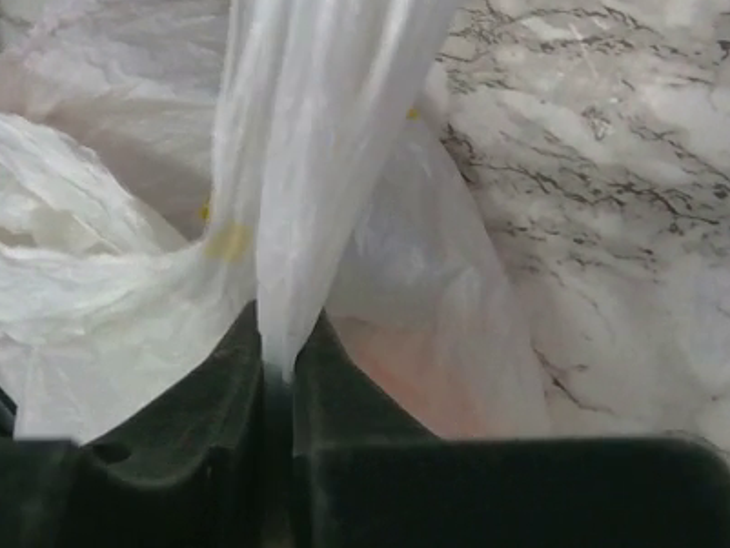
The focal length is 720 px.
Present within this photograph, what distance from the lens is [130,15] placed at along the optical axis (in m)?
0.235

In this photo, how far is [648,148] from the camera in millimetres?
232

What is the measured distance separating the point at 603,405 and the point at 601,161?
0.081 meters

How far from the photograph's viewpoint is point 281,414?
0.102 metres

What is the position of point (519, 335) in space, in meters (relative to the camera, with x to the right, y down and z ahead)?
(0.053, 0.021, 0.255)

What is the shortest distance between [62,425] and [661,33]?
21.2cm

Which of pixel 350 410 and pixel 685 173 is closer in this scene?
pixel 350 410

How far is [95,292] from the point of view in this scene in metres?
0.168

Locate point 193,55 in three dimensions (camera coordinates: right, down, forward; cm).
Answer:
(-5.7, -7.3, 23.1)

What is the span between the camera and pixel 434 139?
0.264 metres

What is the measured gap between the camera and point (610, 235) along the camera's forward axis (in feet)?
0.788

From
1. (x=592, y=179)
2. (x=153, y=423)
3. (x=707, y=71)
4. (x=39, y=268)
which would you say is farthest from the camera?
(x=592, y=179)

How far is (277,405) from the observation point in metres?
0.102

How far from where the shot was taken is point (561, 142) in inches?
9.66

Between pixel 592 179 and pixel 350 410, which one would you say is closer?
pixel 350 410

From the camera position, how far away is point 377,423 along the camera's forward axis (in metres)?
0.085

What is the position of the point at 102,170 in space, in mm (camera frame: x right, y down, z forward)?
(-69, -27, 182)

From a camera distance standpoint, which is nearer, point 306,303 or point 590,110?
point 306,303

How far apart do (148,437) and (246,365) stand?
0.091ft

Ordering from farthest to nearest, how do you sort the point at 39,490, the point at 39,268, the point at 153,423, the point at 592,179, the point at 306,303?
the point at 592,179
the point at 39,268
the point at 306,303
the point at 153,423
the point at 39,490

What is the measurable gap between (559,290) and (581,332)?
16mm

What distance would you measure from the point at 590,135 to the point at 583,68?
0.074 feet

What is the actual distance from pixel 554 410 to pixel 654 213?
0.075m
